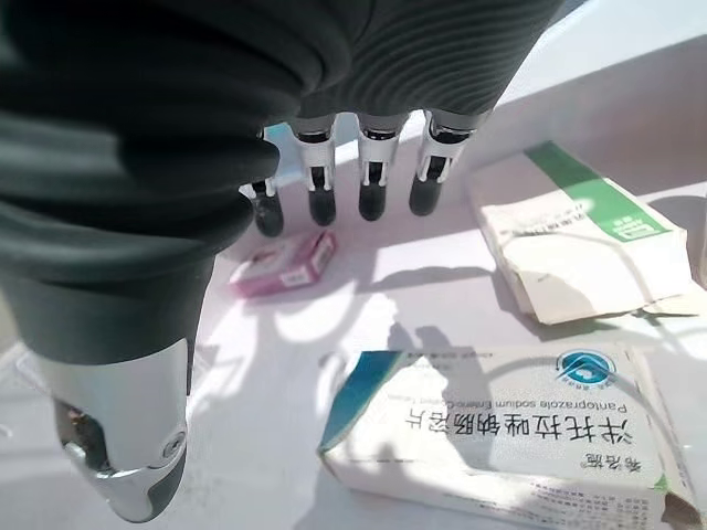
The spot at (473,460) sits 13.0 centimeters from the camera.
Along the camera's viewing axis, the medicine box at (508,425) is 13.3 centimeters out.
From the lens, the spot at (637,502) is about 10.9 centimeters away.
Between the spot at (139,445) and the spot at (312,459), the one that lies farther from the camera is the spot at (312,459).
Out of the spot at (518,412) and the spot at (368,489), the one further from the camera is the spot at (368,489).
